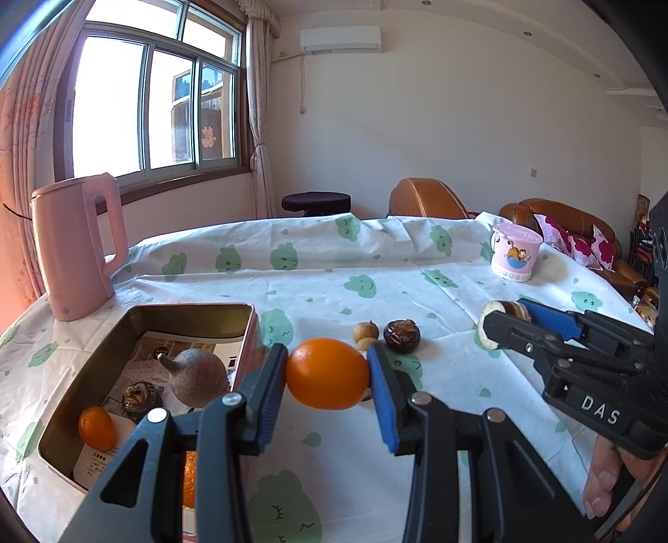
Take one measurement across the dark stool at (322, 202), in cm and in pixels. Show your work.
Physical size: about 57.1 cm
Edges: (281, 205), (350, 201)
Apparent size = sqrt((350 - 281)^2 + (205 - 201)^2) = 69 px
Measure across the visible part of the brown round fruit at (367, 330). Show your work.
Physical size: about 2.6 cm
Edges: (352, 334), (378, 328)
Apparent size = sqrt((378 - 352)^2 + (334 - 328)^2) = 27 px
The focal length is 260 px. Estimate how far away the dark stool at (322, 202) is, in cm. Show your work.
Depth = focal length * physical size / apparent size = 260 * 57.1 / 69 = 215.2 cm
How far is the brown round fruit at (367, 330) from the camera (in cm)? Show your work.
Depth = focal length * physical size / apparent size = 260 * 2.6 / 27 = 25.0 cm
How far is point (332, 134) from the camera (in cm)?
216.7
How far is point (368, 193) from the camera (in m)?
2.388
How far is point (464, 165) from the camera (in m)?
2.066
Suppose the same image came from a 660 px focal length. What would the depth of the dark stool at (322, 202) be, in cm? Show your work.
Depth = focal length * physical size / apparent size = 660 * 57.1 / 69 = 546.2 cm
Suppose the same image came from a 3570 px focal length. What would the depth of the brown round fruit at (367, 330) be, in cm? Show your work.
Depth = focal length * physical size / apparent size = 3570 * 2.6 / 27 = 343.8 cm
